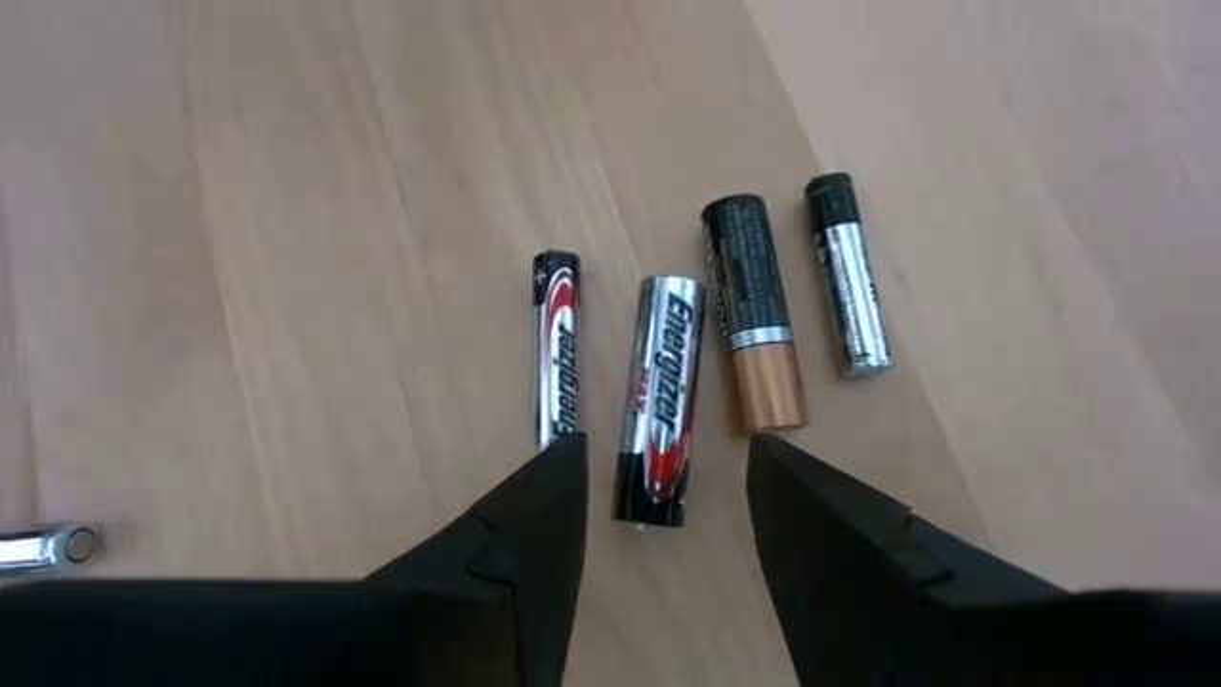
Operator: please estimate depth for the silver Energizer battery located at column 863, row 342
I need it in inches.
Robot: 4.8 inches from the camera.
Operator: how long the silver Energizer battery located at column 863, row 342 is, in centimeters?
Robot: About 4.2 centimeters.
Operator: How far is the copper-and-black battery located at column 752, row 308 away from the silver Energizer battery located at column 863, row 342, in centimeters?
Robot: Close to 2.3 centimeters.
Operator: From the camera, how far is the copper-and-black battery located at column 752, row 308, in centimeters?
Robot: I'd estimate 12.1 centimeters.
